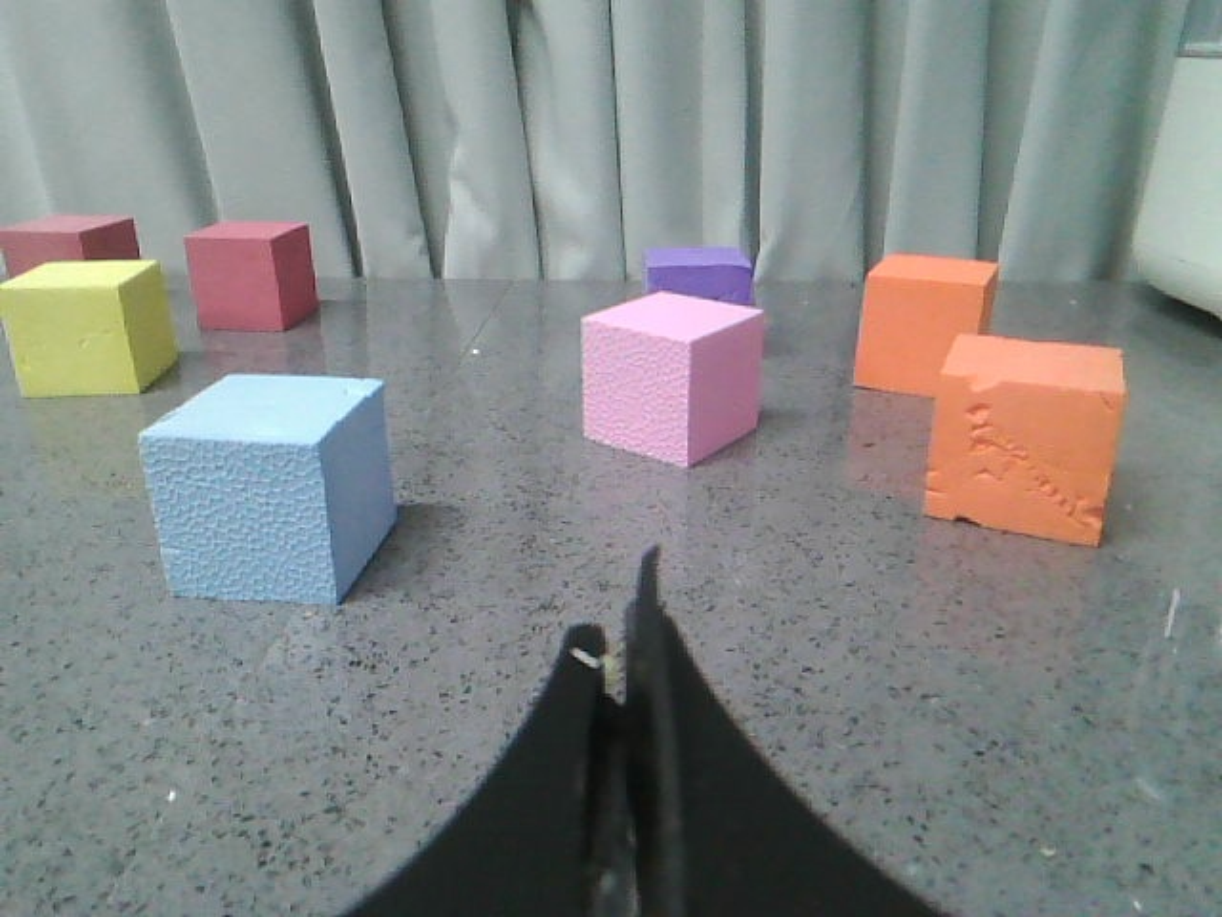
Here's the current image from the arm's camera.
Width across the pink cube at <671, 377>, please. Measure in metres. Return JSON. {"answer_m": 0.085}
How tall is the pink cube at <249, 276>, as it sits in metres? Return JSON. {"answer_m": 0.063}
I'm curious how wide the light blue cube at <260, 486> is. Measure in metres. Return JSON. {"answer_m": 0.084}
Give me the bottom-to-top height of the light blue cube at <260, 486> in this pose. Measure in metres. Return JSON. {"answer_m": 0.060}
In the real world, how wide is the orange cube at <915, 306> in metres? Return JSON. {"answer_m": 0.060}
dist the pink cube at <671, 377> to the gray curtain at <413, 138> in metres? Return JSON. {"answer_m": 0.439}
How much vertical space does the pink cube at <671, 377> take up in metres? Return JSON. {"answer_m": 0.060}
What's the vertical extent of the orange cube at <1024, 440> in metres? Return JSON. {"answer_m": 0.060}
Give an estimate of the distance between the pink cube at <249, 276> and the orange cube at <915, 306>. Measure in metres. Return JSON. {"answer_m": 0.411}
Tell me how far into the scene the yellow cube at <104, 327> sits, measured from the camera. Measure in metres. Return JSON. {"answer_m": 0.495}
